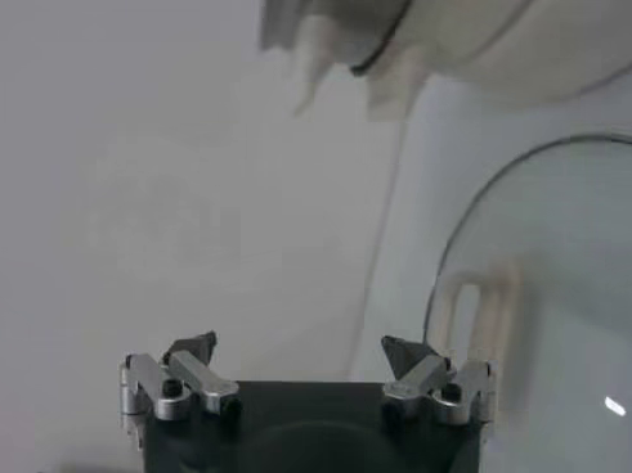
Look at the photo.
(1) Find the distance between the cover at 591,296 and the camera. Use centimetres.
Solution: approx. 26.5 centimetres
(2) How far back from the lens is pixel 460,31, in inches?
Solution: approx. 9.4 inches
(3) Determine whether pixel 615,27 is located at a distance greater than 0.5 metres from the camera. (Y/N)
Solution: N
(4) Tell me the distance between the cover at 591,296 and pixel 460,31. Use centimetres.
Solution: approx. 17.4 centimetres
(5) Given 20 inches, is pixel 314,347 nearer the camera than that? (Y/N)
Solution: N
